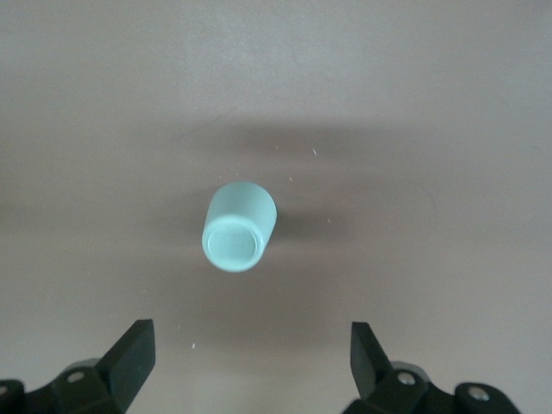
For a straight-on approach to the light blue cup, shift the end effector 21 millimeters to the left and 34 millimeters up.
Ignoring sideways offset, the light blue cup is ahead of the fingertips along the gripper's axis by 133 millimeters.
